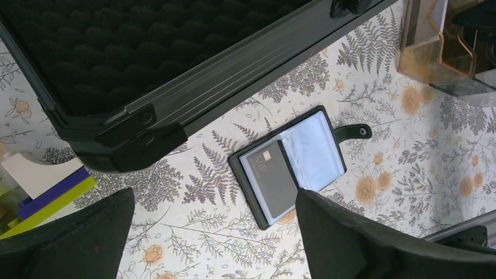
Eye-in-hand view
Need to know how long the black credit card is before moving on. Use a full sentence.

End to end, the black credit card spans about 8.5 cm.

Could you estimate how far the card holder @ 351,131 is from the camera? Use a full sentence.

Along the camera's viewing axis, the card holder @ 351,131 is 38.7 cm out.

